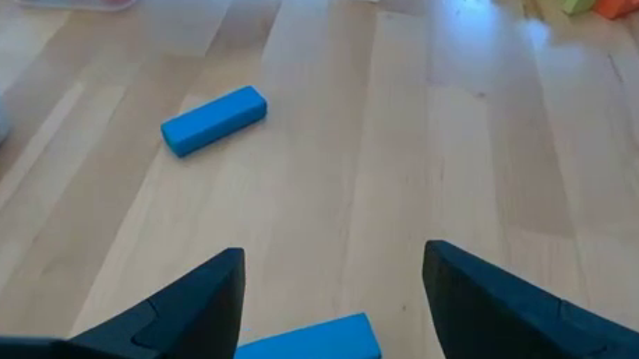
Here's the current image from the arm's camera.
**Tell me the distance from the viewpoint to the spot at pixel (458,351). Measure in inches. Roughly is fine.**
About 4 in.

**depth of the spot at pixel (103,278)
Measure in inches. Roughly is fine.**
About 10 in.

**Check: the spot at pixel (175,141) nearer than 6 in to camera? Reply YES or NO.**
NO.

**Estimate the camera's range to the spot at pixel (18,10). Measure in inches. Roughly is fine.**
About 16 in.

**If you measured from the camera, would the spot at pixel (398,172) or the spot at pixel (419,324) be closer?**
The spot at pixel (419,324).

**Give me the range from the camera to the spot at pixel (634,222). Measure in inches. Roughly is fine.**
About 12 in.

